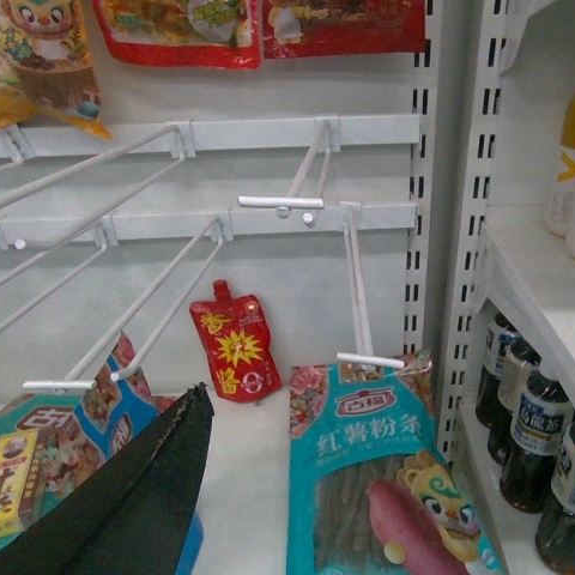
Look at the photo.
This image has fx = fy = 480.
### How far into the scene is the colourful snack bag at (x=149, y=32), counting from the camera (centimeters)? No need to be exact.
44 cm

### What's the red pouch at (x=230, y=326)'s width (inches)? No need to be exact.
4 in

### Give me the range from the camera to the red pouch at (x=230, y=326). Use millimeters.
633 mm

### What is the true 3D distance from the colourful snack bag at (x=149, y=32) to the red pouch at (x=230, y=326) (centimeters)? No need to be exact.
34 cm

